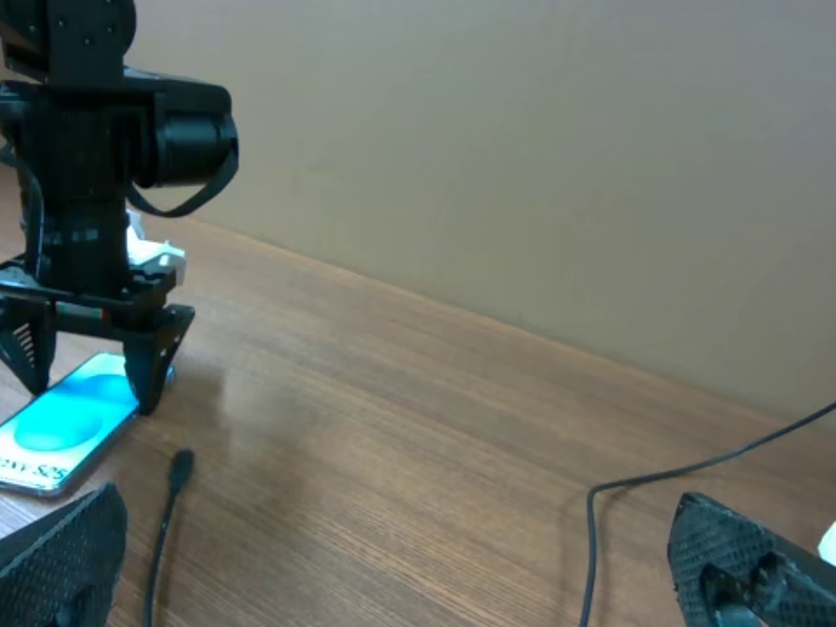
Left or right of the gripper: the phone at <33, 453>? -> left
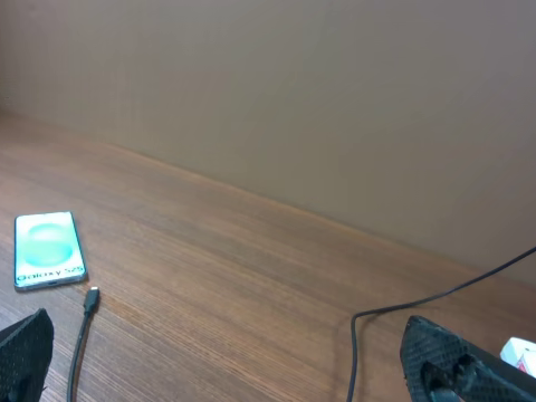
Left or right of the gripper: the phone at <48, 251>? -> left
